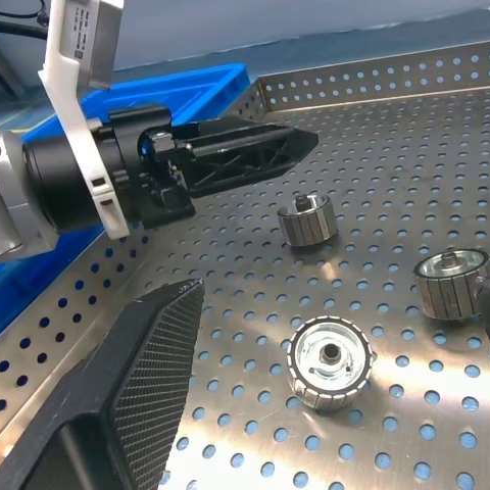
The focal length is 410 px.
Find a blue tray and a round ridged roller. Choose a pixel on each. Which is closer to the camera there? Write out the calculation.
Blue tray: pixel (215, 87), depth ≈ 42.3 cm
Round ridged roller: pixel (438, 291), depth ≈ 19.6 cm
Compare the depths: 19.6 < 42.3
Closer to the camera: round ridged roller
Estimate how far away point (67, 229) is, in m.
0.206
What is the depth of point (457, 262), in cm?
20.5
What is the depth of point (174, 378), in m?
0.080
